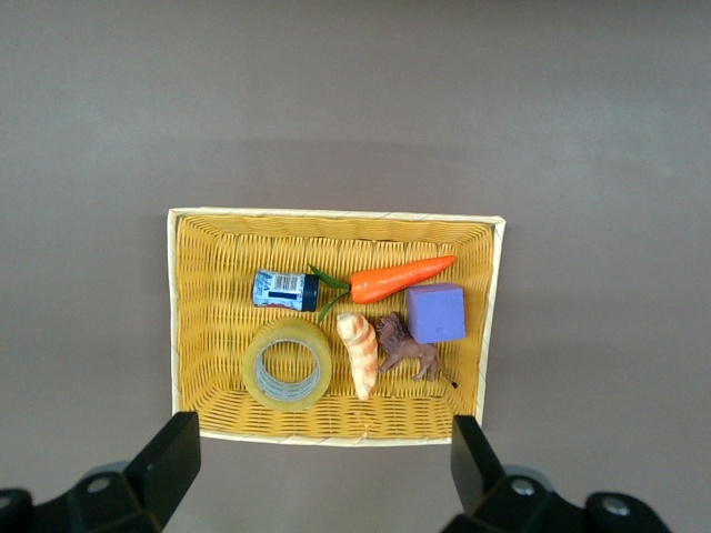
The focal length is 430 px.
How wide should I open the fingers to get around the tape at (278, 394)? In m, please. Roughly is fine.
Around 0.11 metres
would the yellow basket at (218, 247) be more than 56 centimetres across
No
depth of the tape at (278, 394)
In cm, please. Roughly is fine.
Around 54 centimetres
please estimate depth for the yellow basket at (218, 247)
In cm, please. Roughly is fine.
Around 54 centimetres
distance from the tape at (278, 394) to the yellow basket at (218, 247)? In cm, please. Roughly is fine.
Around 20 centimetres
